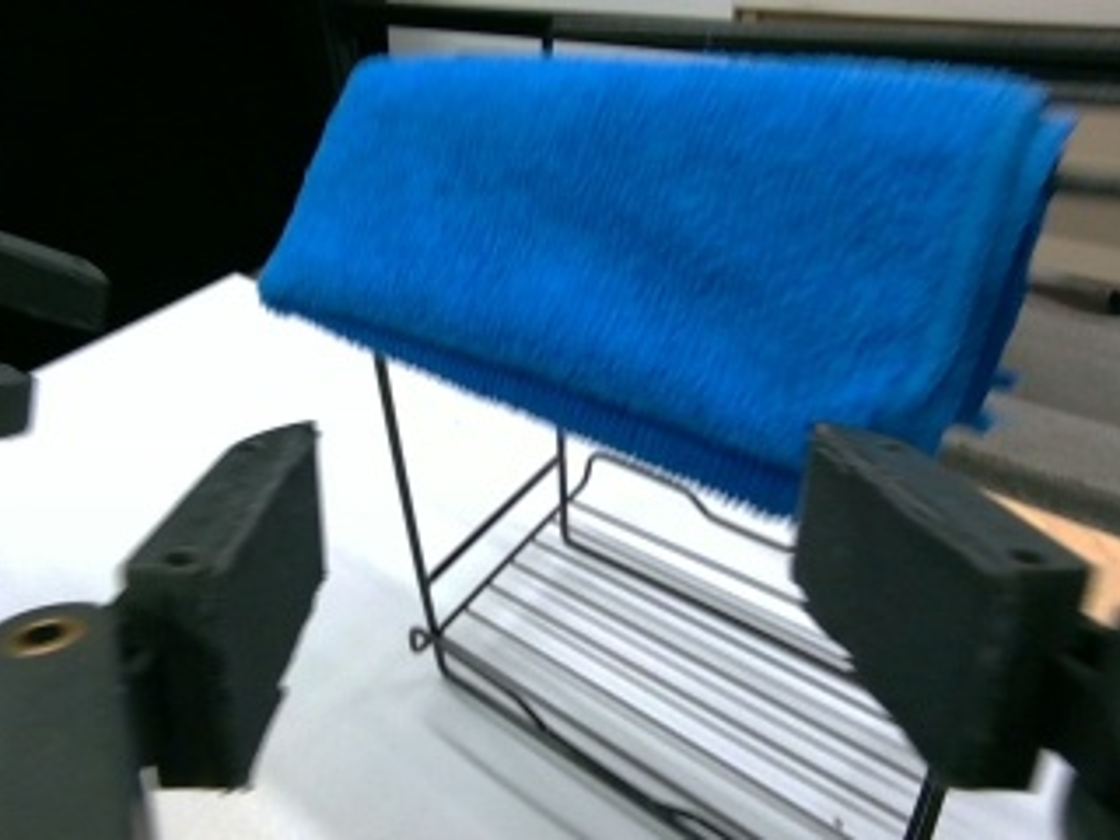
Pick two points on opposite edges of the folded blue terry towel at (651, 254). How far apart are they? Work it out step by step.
Actual size ≈ 7.3 cm
Edges: (596, 438), (710, 59)
Size in the image = √((710 - 596)² + (438 - 59)²) = 396 px
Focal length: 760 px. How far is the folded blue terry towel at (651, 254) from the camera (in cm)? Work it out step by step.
Depth = focal length · actual size / size in the image = 760 · 7.3 / 396 = 14.0 cm
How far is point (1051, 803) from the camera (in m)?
0.29
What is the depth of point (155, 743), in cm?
6.8
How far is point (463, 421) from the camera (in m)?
0.52
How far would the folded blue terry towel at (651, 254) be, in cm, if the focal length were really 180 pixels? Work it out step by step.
Depth = focal length · actual size / size in the image = 180 · 7.3 / 396 = 3.3 cm
